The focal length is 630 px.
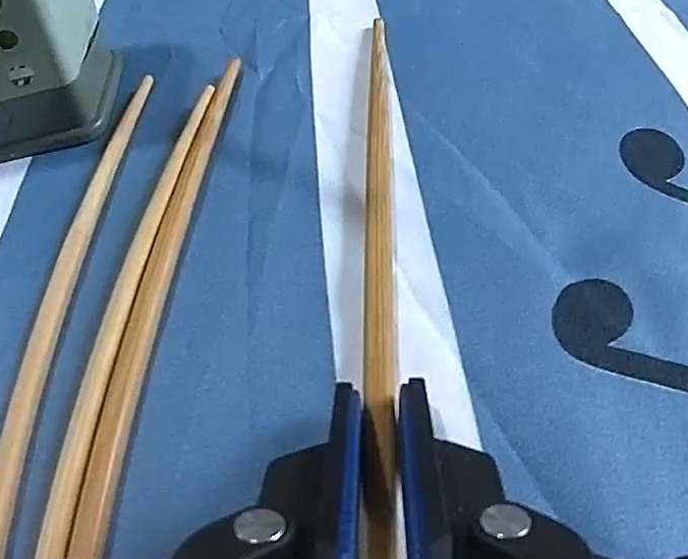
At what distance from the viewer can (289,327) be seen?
0.479 ft

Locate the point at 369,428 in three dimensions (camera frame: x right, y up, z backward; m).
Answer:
(0.005, -0.030, -0.126)

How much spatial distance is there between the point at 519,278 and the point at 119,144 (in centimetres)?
12.9

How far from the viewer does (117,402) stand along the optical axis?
13.2 cm

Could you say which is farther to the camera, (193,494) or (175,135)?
(175,135)

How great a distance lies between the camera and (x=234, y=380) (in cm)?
13.9

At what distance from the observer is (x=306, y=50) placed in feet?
0.72

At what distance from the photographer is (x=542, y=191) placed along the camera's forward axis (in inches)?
6.57

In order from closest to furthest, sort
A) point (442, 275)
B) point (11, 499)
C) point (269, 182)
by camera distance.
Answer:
point (11, 499)
point (442, 275)
point (269, 182)

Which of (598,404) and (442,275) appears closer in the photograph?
(598,404)

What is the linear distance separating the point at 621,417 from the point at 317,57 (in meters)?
0.16

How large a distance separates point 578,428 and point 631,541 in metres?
0.03

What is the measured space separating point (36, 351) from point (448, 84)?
0.497 ft

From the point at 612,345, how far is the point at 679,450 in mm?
30

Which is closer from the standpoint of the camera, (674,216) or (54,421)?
(54,421)

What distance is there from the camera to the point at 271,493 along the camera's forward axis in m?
0.09

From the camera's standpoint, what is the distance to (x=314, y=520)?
84 mm

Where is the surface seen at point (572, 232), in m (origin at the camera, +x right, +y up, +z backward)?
(0.060, 0.012, -0.157)

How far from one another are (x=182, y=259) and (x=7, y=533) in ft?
0.27

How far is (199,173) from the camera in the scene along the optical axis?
17.7cm

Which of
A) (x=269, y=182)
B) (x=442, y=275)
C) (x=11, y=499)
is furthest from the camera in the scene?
(x=269, y=182)

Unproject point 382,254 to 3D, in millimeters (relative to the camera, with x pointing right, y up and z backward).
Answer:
(9, 6, -155)

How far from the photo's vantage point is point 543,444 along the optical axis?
12.2 centimetres
